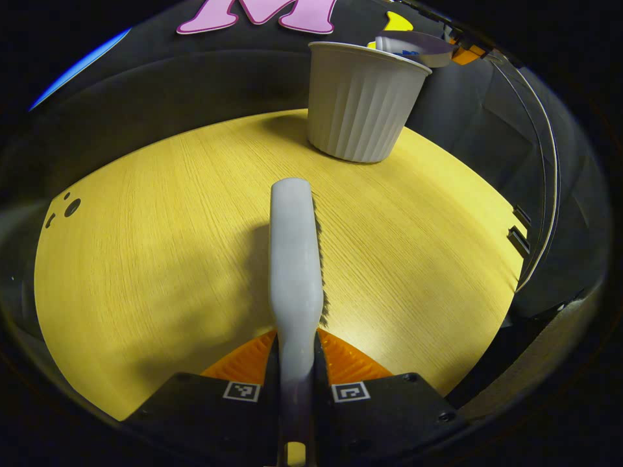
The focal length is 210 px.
> Let me know the depth of the yellow table at x=156, y=259. Use centimeters. Roughly is fine. Say it as you would aloud.
Seventeen centimetres.
> How far does the point at x=455, y=166 lie from the point of view of this shot? Use centimeters. Roughly is fine. Say it as you would aloud.
Forty-two centimetres.
> Judging from the image, how far is the point at x=251, y=189 from the yellow table at x=156, y=259? Use centimeters. Roughly is fine. Say it as you would aloud.
Fifteen centimetres.
> Can you tell if the point at x=210, y=148 is more than 20 centimetres away from the camera? (Y/N)
Y.
> How far is the point at x=210, y=148 from the point at x=455, y=166? Use centimeters. Roughly is fine. Say it as you would aloud.
Fifty-six centimetres.
> Give the depth of the point at x=403, y=218 relative to the camera. Use centimeters. Roughly is fine. Say it as you would aloud.
Twenty-six centimetres.
